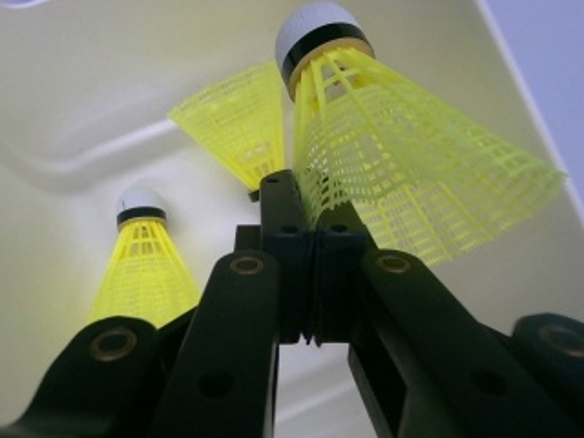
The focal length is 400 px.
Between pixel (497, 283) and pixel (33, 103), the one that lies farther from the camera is pixel (497, 283).
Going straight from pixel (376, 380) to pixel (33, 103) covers 21.4 cm.
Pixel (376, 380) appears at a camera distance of 7.4 cm.
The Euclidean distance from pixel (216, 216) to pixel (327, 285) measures 15.9 cm.
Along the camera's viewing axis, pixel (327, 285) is 8.5 cm out.
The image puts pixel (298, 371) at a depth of 23.1 cm.
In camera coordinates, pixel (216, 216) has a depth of 23.4 cm.
